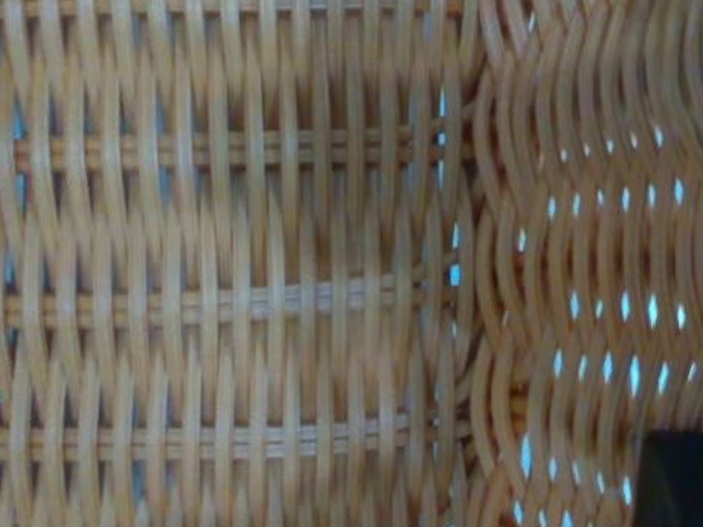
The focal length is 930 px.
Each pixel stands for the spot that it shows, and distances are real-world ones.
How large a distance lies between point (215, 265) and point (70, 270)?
0.03 m

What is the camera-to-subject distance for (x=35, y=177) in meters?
0.18

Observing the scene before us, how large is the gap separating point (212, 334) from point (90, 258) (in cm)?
2.7

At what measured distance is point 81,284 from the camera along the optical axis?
183 millimetres

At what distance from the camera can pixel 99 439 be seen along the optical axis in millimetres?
184

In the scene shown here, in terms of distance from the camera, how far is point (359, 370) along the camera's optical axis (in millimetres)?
181

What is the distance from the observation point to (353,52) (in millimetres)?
179

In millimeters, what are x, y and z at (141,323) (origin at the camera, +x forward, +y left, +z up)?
(181, 40, -12)

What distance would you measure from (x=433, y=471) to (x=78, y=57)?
0.344 feet

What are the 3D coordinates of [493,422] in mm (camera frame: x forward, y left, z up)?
(176, -27, -30)

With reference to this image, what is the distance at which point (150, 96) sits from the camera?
7.10 inches

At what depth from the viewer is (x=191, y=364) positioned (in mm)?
182

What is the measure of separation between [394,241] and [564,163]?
0.04 meters

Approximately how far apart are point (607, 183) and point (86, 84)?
0.10 meters

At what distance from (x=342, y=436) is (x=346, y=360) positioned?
0.050 ft

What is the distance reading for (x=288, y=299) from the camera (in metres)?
0.18

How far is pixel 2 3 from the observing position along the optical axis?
179 mm

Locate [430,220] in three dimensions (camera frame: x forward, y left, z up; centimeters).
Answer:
(18.0, -1.5, 0.8)
